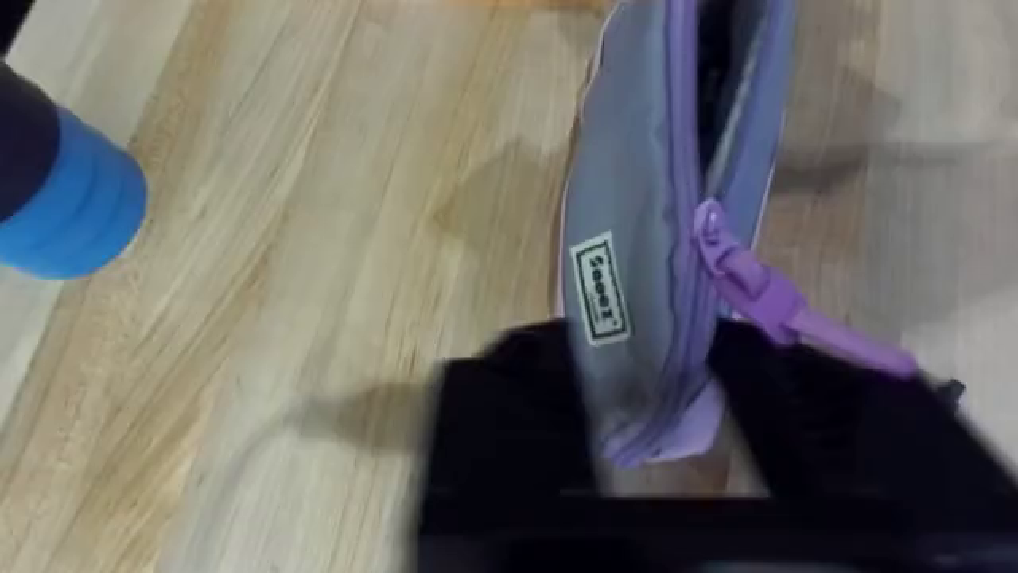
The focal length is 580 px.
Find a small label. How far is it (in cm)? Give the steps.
Position in the image: (598, 287)
Opposite edges: (590, 240), (610, 343)
Size in pixels = sqrt((610 - 590)^2 + (343 - 240)^2) = 105 px
Real size: about 4.0 cm
Distance from the camera = focal length * real size / size in pixels = 580 * 4.0 / 105 = 22.1 cm
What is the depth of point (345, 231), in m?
0.28
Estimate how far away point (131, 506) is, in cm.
25.1
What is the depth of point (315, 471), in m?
0.25
